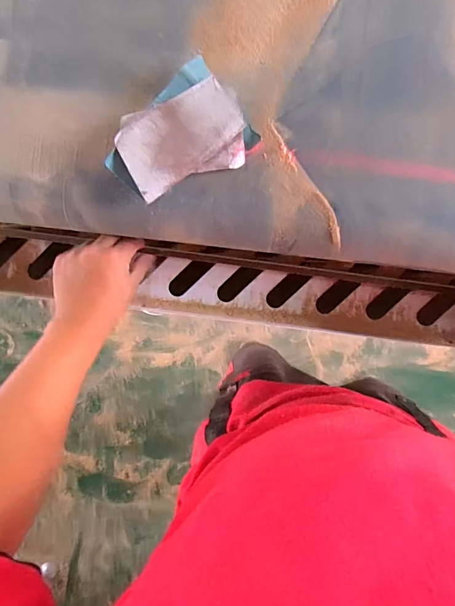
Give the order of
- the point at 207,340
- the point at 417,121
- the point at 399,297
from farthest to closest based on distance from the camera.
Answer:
the point at 207,340 > the point at 399,297 > the point at 417,121

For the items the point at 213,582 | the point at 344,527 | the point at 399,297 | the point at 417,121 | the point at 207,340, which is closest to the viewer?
the point at 213,582

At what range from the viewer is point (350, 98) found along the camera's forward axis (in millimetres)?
371

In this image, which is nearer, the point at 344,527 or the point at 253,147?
the point at 344,527

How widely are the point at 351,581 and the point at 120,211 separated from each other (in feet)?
1.15

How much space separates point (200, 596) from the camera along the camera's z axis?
175mm

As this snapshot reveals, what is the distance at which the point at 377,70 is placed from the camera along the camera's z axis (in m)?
0.37

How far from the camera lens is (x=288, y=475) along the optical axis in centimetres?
26.5

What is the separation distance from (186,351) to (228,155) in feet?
3.37

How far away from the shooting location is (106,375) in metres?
1.35

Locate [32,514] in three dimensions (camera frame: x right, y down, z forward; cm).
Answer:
(-16.6, 18.0, 33.3)

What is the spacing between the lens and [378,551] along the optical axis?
7.60 inches

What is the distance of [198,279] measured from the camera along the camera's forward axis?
524 mm

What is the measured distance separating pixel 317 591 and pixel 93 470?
137.1 cm

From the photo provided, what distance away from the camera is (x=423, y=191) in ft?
1.19

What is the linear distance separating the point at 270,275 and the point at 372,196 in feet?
0.58

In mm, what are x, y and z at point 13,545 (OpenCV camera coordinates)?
(-170, 192, 311)

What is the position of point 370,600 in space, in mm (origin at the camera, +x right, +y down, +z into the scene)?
(61, 127, 168)

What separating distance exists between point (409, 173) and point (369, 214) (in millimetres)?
51

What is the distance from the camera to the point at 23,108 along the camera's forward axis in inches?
15.39

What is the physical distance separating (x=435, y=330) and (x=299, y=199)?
271mm

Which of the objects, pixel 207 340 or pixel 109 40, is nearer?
pixel 109 40

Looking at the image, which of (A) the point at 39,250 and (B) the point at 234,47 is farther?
(A) the point at 39,250
